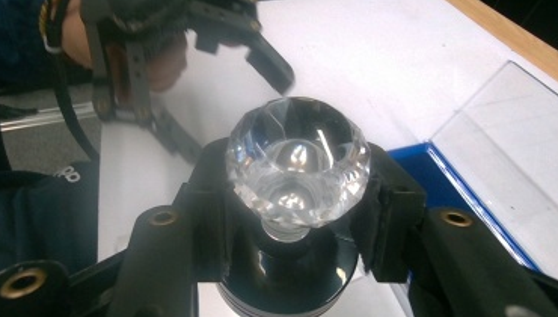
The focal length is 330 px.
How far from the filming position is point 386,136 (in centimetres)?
31.4

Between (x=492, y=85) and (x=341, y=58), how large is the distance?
6.94 inches

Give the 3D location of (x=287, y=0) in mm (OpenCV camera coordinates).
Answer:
(12, -231, 478)

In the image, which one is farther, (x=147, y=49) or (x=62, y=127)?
(x=62, y=127)

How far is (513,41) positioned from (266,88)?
0.38 meters

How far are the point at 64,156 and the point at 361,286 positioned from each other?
1.22m

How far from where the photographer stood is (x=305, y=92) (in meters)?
0.35

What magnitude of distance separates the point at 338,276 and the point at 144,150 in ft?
0.78

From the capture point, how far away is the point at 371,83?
1.198 ft

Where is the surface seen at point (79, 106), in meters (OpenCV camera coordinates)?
(-0.773, -0.202, 1.225)

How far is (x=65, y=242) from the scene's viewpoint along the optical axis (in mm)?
257

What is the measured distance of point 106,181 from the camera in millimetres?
259

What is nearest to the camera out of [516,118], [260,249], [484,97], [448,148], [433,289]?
[433,289]

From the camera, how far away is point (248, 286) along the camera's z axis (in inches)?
3.45

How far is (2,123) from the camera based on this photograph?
1193mm

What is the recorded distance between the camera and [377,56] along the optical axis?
0.40 meters

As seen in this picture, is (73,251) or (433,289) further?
(73,251)
